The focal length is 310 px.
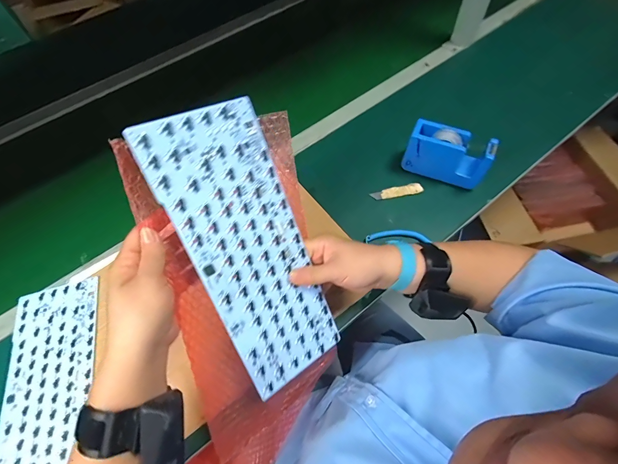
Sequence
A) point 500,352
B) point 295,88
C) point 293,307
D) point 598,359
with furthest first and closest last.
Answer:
point 295,88
point 293,307
point 500,352
point 598,359

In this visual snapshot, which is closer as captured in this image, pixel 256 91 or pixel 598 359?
pixel 598 359

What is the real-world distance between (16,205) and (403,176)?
807mm

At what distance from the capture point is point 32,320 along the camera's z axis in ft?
1.490

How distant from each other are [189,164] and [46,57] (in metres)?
1.291

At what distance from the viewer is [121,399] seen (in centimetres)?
25.3

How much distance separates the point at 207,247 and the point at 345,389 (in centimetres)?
26.1

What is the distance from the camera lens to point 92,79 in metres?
1.232

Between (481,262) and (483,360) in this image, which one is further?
(481,262)

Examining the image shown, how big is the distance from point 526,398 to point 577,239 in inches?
45.79

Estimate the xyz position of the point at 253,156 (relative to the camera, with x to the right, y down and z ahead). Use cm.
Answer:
(-5.9, -8.0, 32.7)

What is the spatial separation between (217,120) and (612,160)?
1.543m

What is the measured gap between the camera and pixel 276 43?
1.041m

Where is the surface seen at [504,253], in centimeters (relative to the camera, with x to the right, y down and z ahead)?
(25.6, 2.8, 40.4)

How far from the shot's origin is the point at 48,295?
1.546 feet

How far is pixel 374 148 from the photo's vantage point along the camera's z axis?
564 mm

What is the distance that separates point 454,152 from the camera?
48.8cm

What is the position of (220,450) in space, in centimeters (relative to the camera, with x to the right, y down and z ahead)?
(-10.3, 25.2, 35.4)

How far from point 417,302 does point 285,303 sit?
0.153 metres

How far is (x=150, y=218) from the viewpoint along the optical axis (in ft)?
1.008

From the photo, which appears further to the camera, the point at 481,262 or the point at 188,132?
the point at 481,262

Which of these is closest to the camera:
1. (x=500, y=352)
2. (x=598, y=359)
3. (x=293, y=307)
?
(x=598, y=359)

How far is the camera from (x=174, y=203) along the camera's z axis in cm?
28.9
